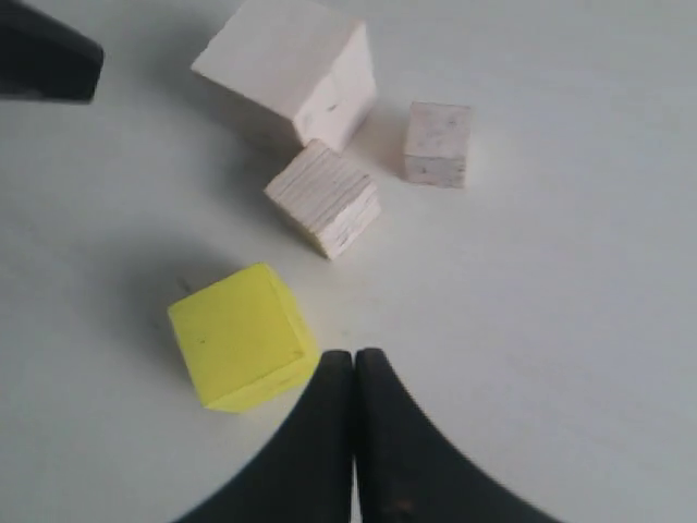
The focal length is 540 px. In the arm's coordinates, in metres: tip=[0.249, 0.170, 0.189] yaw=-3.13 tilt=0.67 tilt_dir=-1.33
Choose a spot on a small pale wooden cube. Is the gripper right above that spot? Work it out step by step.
Small pale wooden cube: at (328, 196)
Spot straight below the gripper: (403, 397)
Offset right in the image ≈ -0.041 m
Offset up in the image ≈ 0.114 m
Image right, in the arm's axes = (cos(yaw), sin(yaw)) = (cos(-3.13), sin(-3.13)) = (-1.000, -0.012)
Image up, in the arm's axes = (-sin(yaw), cos(yaw)) = (0.012, -1.000)
Move = offset right * image right + offset up * image up = -0.041 * (-1.000, -0.012) + 0.114 * (0.012, -1.000) = (0.042, -0.114) m
Goal = tip + move = (0.249, 0.170) + (0.042, -0.114) = (0.291, 0.056) m
Distance to move = sqrt(0.042^2 + (-0.114)^2) = 0.121 m
Lined up (within 0.02 m)? 0.121 >= 0.02, so no
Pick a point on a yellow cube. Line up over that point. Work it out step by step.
Yellow cube: at (247, 345)
Spot straight below the gripper: (403, 397)
Offset right in the image ≈ -0.079 m
Offset up in the image ≈ 0.024 m
Image right, in the arm's axes = (cos(yaw), sin(yaw)) = (cos(-3.13), sin(-3.13)) = (-1.000, -0.012)
Image up, in the arm's axes = (-sin(yaw), cos(yaw)) = (0.012, -1.000)
Move = offset right * image right + offset up * image up = -0.079 * (-1.000, -0.012) + 0.024 * (0.012, -1.000) = (0.079, -0.023) m
Goal = tip + move = (0.249, 0.170) + (0.079, -0.023) = (0.328, 0.147) m
Distance to move = sqrt(0.079^2 + (-0.023)^2) = 0.082 m
Lined up before moving (within 0.02 m)? 0.082 >= 0.02, so no
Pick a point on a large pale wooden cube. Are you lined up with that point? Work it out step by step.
Large pale wooden cube: at (291, 62)
Spot straight below the gripper: (403, 397)
Offset right in the image ≈ -0.062 m
Offset up in the image ≈ 0.192 m
Image right, in the arm's axes = (cos(yaw), sin(yaw)) = (cos(-3.13), sin(-3.13)) = (-1.000, -0.012)
Image up, in the arm's axes = (-sin(yaw), cos(yaw)) = (0.012, -1.000)
Move = offset right * image right + offset up * image up = -0.062 * (-1.000, -0.012) + 0.192 * (0.012, -1.000) = (0.064, -0.191) m
Goal = tip + move = (0.249, 0.170) + (0.064, -0.191) = (0.313, -0.021) m
Distance to move = sqrt(0.064^2 + (-0.191)^2) = 0.201 m
Lined up (within 0.02 m)? 0.201 >= 0.02, so no
